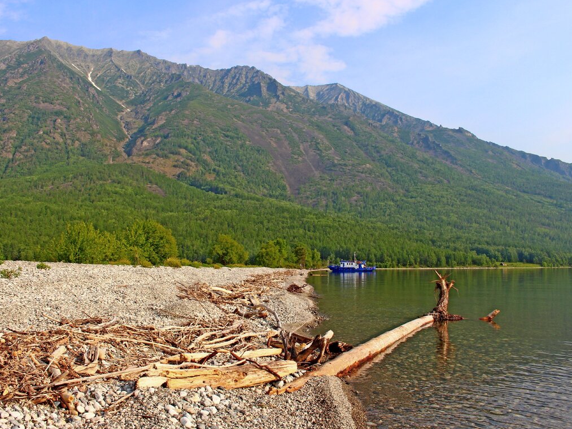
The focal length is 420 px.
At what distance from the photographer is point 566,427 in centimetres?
1671

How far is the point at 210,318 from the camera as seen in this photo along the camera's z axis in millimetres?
30715

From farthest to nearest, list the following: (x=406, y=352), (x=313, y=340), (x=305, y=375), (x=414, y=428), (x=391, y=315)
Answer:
(x=391, y=315) → (x=406, y=352) → (x=313, y=340) → (x=305, y=375) → (x=414, y=428)

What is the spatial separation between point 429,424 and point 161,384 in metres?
10.3

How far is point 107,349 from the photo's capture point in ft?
59.2

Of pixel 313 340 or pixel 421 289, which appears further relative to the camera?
pixel 421 289

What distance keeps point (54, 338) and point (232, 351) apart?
25.8ft

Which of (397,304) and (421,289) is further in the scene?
(421,289)

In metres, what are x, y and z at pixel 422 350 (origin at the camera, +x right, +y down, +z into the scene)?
(9.04, 9.04, 28.27)

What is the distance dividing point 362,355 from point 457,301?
128 feet

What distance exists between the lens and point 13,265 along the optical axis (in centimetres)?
3807

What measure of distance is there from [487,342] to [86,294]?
29.8 meters

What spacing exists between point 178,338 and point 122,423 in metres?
9.74

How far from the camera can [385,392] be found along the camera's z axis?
19704mm

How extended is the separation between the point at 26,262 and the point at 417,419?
40.8 metres

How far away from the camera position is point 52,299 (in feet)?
88.2

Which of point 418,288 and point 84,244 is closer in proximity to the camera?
point 84,244

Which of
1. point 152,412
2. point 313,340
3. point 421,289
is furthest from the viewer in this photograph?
point 421,289

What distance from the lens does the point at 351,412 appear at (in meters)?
16.8

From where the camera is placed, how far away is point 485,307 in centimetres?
5208

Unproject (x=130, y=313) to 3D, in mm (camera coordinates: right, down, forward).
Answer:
(-10234, 6511, 27098)

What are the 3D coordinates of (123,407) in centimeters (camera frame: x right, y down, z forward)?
(-508, 605, 1284)

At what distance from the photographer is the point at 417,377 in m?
22.1
